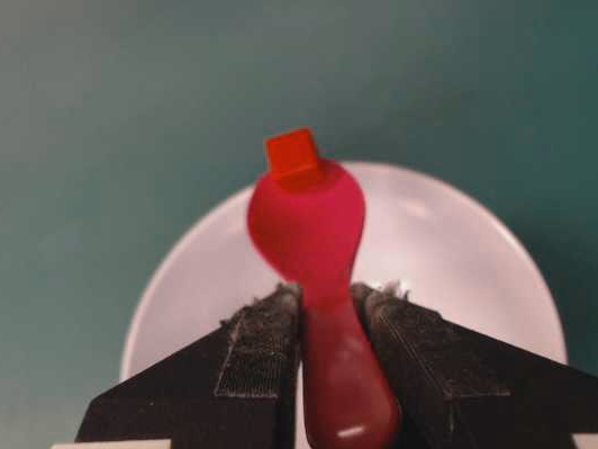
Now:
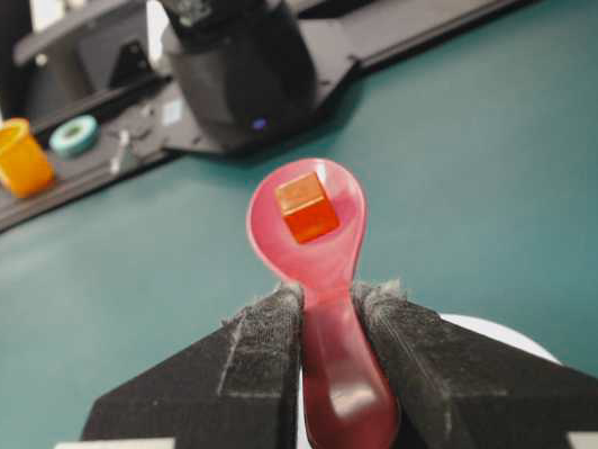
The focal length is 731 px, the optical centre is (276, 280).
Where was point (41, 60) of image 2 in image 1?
out of view
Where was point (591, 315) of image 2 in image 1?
[546, 139]
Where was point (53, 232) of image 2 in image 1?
out of view
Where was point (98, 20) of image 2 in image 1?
out of view
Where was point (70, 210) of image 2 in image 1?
out of view
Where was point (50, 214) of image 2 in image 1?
out of view
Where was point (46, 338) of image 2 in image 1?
out of view
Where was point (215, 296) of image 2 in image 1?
[77, 106]
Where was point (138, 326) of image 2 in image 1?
out of view
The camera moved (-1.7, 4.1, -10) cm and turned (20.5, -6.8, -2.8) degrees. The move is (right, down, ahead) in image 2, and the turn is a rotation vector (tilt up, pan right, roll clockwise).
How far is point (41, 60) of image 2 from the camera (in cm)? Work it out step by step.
In image 1: out of view, so can't triangulate
Estimated depth: about 149.5 cm
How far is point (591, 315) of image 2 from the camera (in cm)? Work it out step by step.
In image 1: (546, 139)
Lens distortion: small
Corrected for the turn = (546, 139) rotated by (-20.5, 6.8, 2.8) degrees = (650, 420)
Disparity in y = 420 - 315 = 105 px
Pixels from centre = 420 - 280 = 140 px
Depth = (focal length * move down - pixels from centre * move ahead) / disparity = (731 * 4.1 - 140 * (-10)) / 105 = (2997.1 - (-1400)) / 105 = 4397.1 / 105 = 41.9 cm
